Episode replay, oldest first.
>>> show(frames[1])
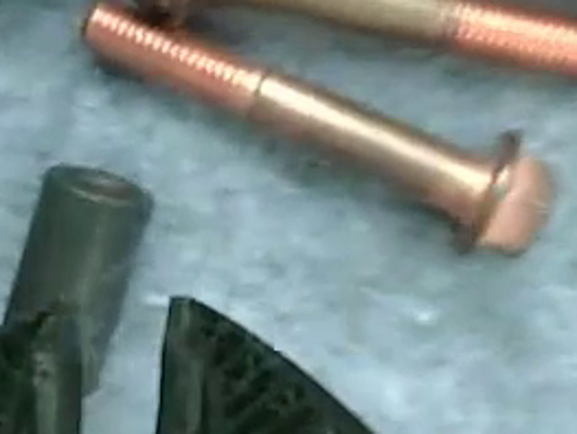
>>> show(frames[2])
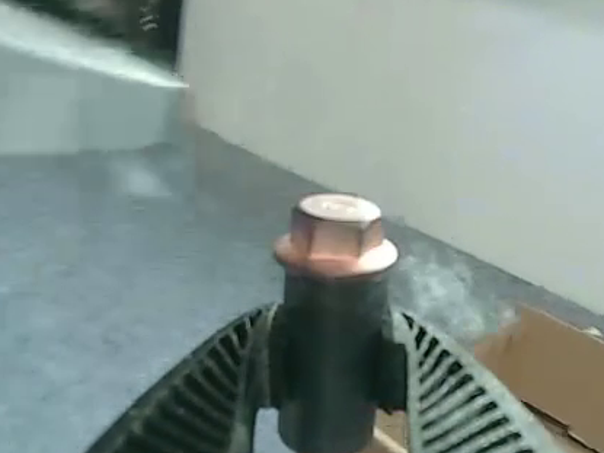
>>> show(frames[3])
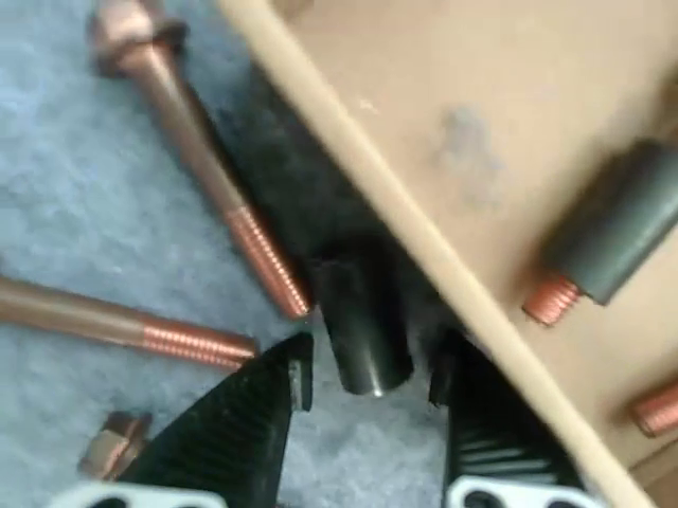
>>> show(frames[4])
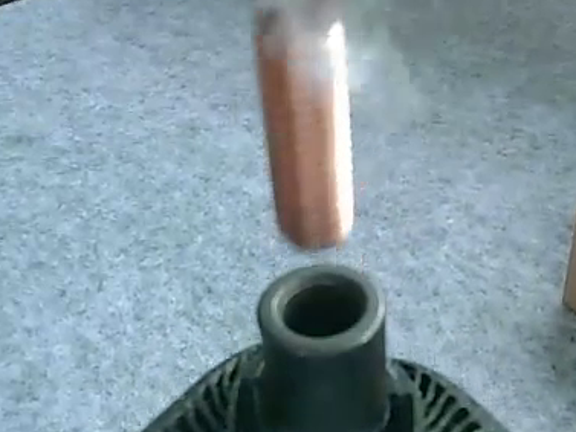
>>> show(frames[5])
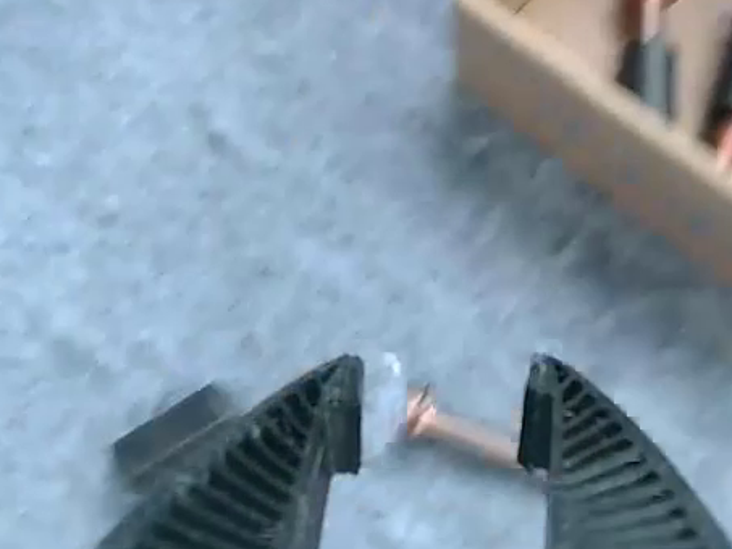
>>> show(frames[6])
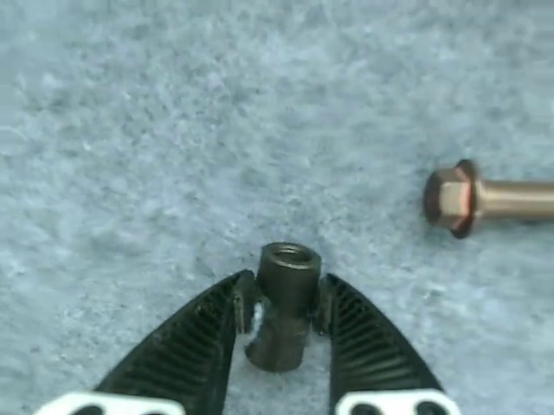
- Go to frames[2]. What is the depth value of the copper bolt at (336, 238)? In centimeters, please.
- 10.8 cm
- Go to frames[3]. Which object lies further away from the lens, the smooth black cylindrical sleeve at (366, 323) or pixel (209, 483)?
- the smooth black cylindrical sleeve at (366, 323)
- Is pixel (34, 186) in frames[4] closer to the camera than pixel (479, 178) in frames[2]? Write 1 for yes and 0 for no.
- 1
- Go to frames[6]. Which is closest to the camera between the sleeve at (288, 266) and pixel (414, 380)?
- pixel (414, 380)
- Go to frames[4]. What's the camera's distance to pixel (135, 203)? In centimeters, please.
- 36.3 cm
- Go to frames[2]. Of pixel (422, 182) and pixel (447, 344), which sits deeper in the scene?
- pixel (422, 182)
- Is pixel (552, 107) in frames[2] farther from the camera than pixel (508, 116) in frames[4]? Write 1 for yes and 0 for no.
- 1
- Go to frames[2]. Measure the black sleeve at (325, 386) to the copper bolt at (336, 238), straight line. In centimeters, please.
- 2.7 cm
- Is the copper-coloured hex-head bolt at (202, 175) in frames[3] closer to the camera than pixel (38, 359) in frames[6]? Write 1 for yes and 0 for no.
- 1
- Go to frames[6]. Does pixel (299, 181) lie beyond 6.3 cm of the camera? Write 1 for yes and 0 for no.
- 1
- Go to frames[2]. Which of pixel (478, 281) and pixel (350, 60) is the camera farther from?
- pixel (350, 60)
